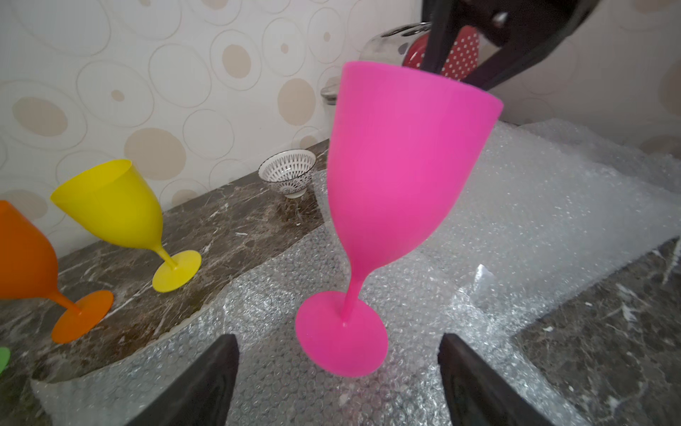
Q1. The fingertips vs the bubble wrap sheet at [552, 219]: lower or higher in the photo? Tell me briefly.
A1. In the photo, the fingertips appear lower than the bubble wrap sheet at [552, 219].

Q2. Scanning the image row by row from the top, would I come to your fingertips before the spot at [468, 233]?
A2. No.

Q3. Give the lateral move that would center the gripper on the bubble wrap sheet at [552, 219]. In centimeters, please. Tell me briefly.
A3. Looks like 28.2 centimetres to the right.

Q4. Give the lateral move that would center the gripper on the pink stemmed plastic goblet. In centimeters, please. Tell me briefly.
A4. Looks like 3.2 centimetres to the right.

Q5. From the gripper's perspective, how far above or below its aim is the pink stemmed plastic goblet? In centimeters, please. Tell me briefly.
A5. Moving 7.5 centimetres up aligns it.

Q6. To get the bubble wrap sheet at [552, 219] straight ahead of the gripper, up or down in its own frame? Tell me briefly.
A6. You'd move down.

